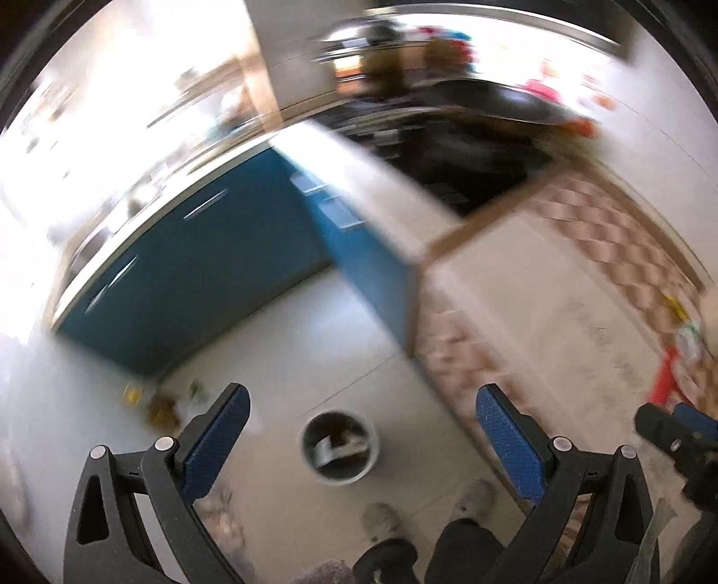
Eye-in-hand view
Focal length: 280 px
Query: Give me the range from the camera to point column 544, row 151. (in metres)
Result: About 0.504m.
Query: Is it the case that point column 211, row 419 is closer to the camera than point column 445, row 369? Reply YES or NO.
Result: YES.
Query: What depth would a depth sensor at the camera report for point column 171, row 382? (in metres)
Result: About 1.210m.
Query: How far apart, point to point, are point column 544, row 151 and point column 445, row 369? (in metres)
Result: About 0.597m.
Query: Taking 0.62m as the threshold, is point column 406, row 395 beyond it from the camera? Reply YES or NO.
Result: YES.
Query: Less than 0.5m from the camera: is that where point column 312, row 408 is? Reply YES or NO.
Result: NO.
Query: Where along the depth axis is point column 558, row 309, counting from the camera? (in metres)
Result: About 0.316m.
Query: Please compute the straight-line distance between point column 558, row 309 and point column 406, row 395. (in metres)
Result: About 0.799m.
